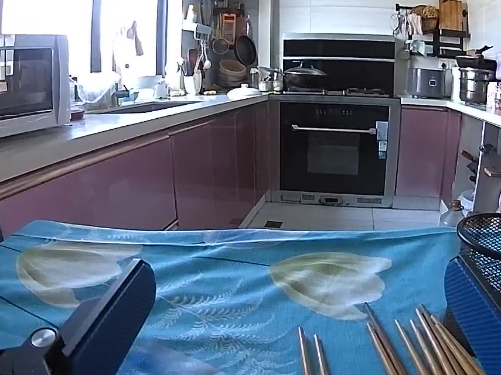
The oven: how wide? 0.86 m.
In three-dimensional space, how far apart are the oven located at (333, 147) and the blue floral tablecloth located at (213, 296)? 2.22 m.
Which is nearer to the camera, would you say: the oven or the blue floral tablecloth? The blue floral tablecloth.
